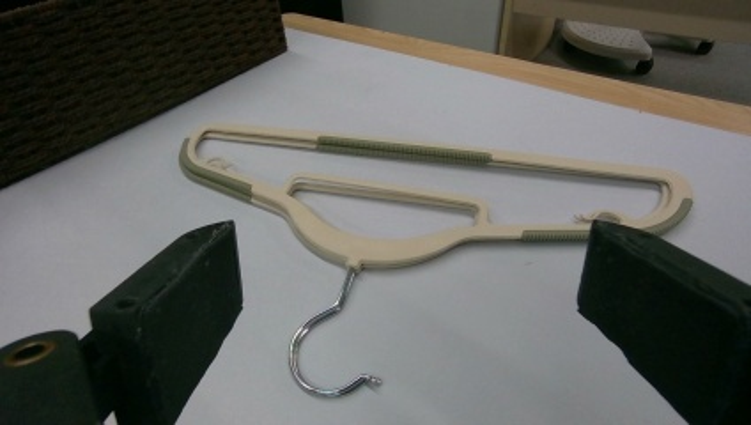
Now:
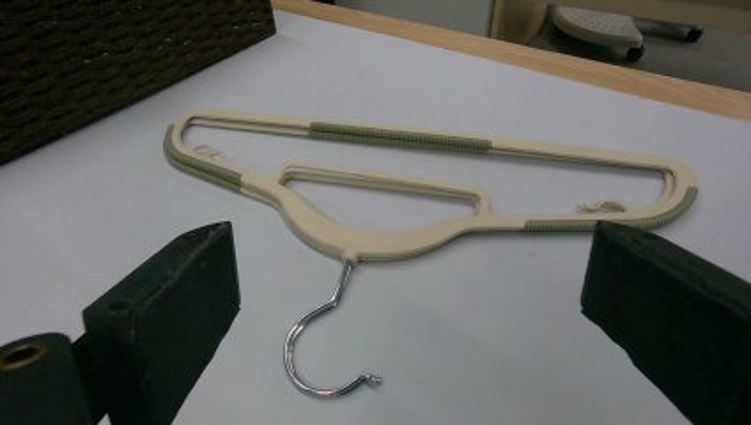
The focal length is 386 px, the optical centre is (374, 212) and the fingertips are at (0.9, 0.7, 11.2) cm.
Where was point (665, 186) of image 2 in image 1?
[661, 198]
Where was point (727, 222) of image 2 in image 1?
[721, 233]
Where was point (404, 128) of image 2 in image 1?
[407, 141]
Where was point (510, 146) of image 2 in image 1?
[509, 158]
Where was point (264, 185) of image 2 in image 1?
[274, 195]
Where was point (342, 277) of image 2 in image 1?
[345, 283]
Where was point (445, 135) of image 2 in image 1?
[446, 148]
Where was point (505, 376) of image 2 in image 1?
[502, 378]
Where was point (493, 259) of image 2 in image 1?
[491, 267]
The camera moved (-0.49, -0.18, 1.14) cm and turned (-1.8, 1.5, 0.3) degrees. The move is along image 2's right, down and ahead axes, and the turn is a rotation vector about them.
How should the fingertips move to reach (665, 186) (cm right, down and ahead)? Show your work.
Match in image 1: (661, 198)
Lens distortion: small
With the camera's turn undone = (661, 198) rotated by (1.8, -1.5, -0.3) degrees = (646, 185)
Shift in x = 646 - 665 = -19 px
Pixels from centre = 646 - 374 = 272 px
Depth = (focal length * move right - pixels from centre * move ahead) / shift = (386 * (-0.49) - 272 * 1.14) / (-19) = (-189.14 - 310.08) / (-19) = -499.22 / (-19) = 26.3 cm
Right of the camera ≈ 20.0 cm
Down from the camera ≈ -1.7 cm
From the fingertips = (right, down, depth) - fingertips = (20.0, -1.7, 26.3) - (0.9, 0.7, 11.2) = (19.1, -2.4, 15.1) cm
Would closing now pinch that exact spot? no
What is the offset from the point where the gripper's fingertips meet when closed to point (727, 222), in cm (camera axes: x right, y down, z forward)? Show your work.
Match in image 1: (721, 233)
Lens distortion: small
With the camera's turn undone = (721, 233) rotated by (1.8, -1.5, -0.3) degrees = (703, 219)
Shift in x = 703 - 727 = -24 px
Pixels from centre = 703 - 374 = 329 px
Depth = (focal length * move right - pixels from centre * move ahead) / shift = (386 * (-0.49) - 329 * 1.14) / (-24) = (-189.14 - 375.06) / (-24) = -564.2 / (-24) = 23.5 cm
Right of the camera = (x - centre x) * depth / focal length = (727 - 374) * 23.5 / 386 = 21.5 cm
Down from the camera = (y - centre y) * depth / focal length = (222 - 212) * 23.5 / 386 = 0.6 cm
From the fingertips = (right, down, depth) - fingertips = (21.5, 0.6, 23.5) - (0.9, 0.7, 11.2) = (20.6, -0.1, 12.3) cm
Would closing now pinch that exact spot? no
